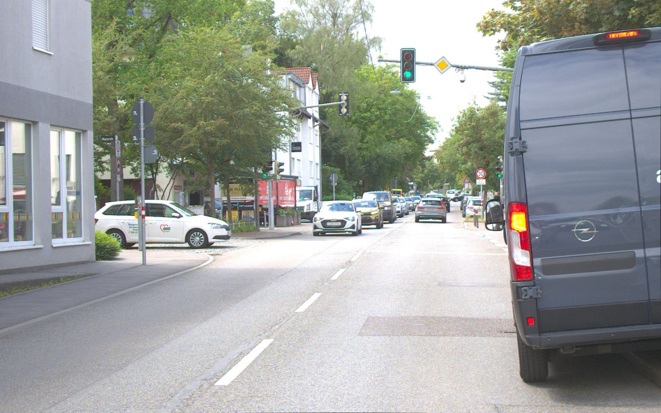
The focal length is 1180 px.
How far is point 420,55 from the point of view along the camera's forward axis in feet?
118

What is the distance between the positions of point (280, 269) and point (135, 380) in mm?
15331

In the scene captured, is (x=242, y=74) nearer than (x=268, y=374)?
No

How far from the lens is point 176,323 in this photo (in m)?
15.3

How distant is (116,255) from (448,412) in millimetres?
20982

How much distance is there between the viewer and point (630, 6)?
18.4 meters

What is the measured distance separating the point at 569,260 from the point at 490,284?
12.8m

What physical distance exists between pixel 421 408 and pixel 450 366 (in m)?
2.18

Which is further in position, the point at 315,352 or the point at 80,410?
the point at 315,352

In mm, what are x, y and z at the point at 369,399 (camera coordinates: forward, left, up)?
(9206, -321, -1529)

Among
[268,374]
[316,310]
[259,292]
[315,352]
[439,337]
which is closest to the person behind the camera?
[268,374]

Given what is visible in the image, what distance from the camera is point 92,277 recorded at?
23.0 m

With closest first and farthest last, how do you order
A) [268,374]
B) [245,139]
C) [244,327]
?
[268,374] < [244,327] < [245,139]

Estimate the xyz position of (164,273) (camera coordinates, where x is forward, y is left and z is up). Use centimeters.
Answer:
(2441, 338, -146)

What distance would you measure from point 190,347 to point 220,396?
3.58m

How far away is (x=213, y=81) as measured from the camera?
45.4 m

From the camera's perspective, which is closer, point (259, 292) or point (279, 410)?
point (279, 410)

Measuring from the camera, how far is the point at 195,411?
862cm

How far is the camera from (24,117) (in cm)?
2370

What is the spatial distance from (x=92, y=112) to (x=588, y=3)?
13.1 m

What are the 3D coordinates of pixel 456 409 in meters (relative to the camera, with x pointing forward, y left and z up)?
(8.77, -0.95, -1.53)

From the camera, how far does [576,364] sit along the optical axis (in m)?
9.67

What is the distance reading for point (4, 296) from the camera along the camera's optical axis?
18964mm
